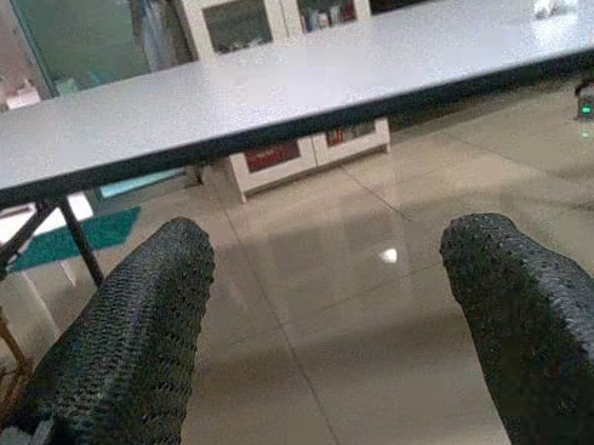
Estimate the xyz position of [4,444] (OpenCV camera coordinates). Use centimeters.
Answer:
(-3.7, 2.8, 6.2)

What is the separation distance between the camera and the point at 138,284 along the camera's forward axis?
7.4cm

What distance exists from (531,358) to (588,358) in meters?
0.011

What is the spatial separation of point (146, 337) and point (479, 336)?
6.1cm

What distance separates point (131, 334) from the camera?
6.5cm

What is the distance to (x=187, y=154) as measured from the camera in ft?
1.731

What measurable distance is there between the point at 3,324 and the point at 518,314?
47.00 inches

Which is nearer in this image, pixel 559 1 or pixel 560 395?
pixel 560 395

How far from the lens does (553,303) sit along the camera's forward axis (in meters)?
0.069

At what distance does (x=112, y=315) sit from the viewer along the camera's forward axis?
2.69 inches

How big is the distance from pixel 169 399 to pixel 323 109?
1.562ft

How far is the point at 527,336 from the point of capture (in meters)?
0.073

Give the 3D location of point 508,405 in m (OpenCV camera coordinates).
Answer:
(0.034, 0.029, 0.081)

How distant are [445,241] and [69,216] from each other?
44.48 inches

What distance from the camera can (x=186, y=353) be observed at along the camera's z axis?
8.3cm

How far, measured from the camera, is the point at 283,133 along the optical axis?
524mm

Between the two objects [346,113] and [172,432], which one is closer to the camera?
[172,432]

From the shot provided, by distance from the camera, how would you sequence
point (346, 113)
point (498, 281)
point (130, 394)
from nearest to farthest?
1. point (130, 394)
2. point (498, 281)
3. point (346, 113)

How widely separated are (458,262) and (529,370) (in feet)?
0.095

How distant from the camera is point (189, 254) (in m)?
0.093

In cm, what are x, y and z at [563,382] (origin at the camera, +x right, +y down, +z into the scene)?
(3.4, 2.1, 6.5)

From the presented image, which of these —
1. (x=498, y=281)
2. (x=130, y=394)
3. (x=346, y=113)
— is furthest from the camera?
(x=346, y=113)

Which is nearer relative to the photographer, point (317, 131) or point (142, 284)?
point (142, 284)
